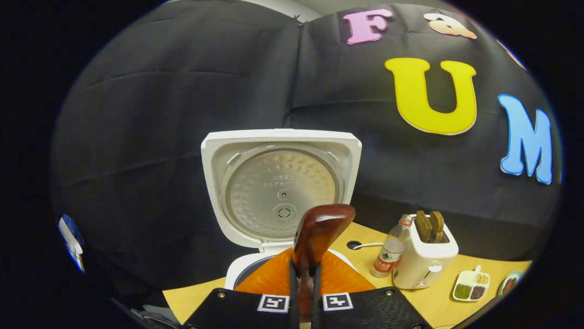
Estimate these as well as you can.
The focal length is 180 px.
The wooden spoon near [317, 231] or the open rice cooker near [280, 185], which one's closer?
wooden spoon

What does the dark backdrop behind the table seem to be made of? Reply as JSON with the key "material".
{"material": "fabric"}

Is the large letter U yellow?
Yes, it is yellow.

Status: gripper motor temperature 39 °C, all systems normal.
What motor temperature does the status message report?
39 °C

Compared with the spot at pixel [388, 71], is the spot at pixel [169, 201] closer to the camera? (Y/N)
N.

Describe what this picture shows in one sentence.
A gripper holds a brown wooden utensil in front of an open white rice cooker, with a bottle, a toaster and a small divided tray nearby on a table and colourful letters on a black backdrop.

